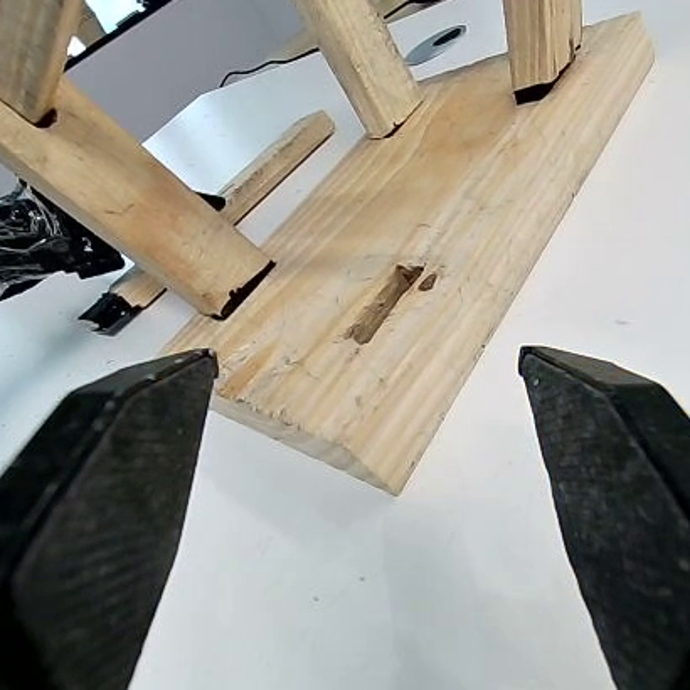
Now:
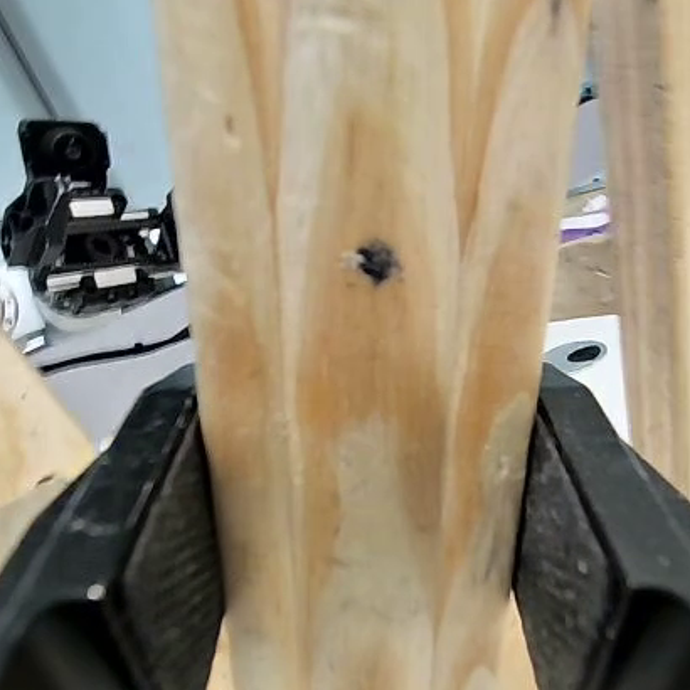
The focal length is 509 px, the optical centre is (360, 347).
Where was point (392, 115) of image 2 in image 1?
out of view
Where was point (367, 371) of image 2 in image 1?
out of view
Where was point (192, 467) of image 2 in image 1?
on the gripper
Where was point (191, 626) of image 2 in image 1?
on the gripper
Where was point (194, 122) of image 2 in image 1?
out of view
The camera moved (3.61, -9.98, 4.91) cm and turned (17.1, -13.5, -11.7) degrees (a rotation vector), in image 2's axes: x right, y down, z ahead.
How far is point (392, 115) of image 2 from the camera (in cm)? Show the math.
Match in image 1: out of view, so can't triangulate
Estimated depth ≈ 5.6 cm
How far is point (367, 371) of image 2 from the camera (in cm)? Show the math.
Match in image 1: out of view, so can't triangulate
Estimated depth ≈ 6.1 cm
